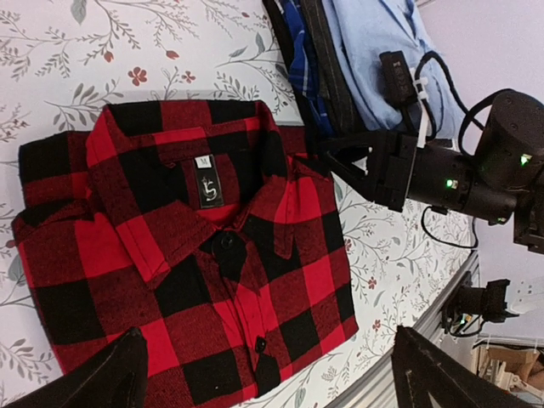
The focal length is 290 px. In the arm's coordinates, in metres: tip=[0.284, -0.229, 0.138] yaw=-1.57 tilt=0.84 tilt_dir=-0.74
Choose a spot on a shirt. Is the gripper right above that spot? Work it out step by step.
Shirt: at (227, 268)
Going straight down, the gripper lands at: (179, 299)
Error right in the picture ≈ 0.038 m
Error up in the picture ≈ 0.019 m
Picture right, in the arm's axes = (cos(yaw), sin(yaw)) = (cos(-1.57), sin(-1.57)) = (0.001, -1.000)
Picture up, in the arm's axes = (-sin(yaw), cos(yaw)) = (1.000, 0.001)
Move = error right * picture right + error up * picture up = 0.038 * (0.001, -1.000) + 0.019 * (1.000, 0.001) = (0.019, -0.038) m
New position = tip + move = (0.284, -0.229) + (0.019, -0.038) = (0.303, -0.267) m
Distance to move = sqrt(0.019^2 + (-0.038)^2) = 0.042 m
Lined up (within 0.02 m)? 0.042 >= 0.02, so no
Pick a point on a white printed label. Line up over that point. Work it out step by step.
White printed label: at (202, 161)
Going straight down, the gripper lands at: (179, 299)
Error right in the picture ≈ 0.017 m
Error up in the picture ≈ 0.092 m
Picture right, in the arm's axes = (cos(yaw), sin(yaw)) = (cos(-1.57), sin(-1.57)) = (0.001, -1.000)
Picture up, in the arm's axes = (-sin(yaw), cos(yaw)) = (1.000, 0.001)
Move = error right * picture right + error up * picture up = 0.017 * (0.001, -1.000) + 0.092 * (1.000, 0.001) = (0.092, -0.017) m
New position = tip + move = (0.284, -0.229) + (0.092, -0.017) = (0.376, -0.246) m
Distance to move = sqrt(0.092^2 + (-0.017)^2) = 0.094 m
Lined up already (within 0.02 m)? 0.094 >= 0.02, so no
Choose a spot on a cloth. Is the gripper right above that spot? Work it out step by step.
Cloth: at (303, 70)
Going straight down, the gripper lands at: (179, 299)
Error right in the picture ≈ 0.115 m
Error up in the picture ≈ 0.203 m
Picture right, in the arm's axes = (cos(yaw), sin(yaw)) = (cos(-1.57), sin(-1.57)) = (0.001, -1.000)
Picture up, in the arm's axes = (-sin(yaw), cos(yaw)) = (1.000, 0.001)
Move = error right * picture right + error up * picture up = 0.115 * (0.001, -1.000) + 0.203 * (1.000, 0.001) = (0.203, -0.115) m
New position = tip + move = (0.284, -0.229) + (0.203, -0.115) = (0.487, -0.344) m
Distance to move = sqrt(0.203^2 + (-0.115)^2) = 0.233 m
Lined up (within 0.02 m)? 0.233 >= 0.02, so no
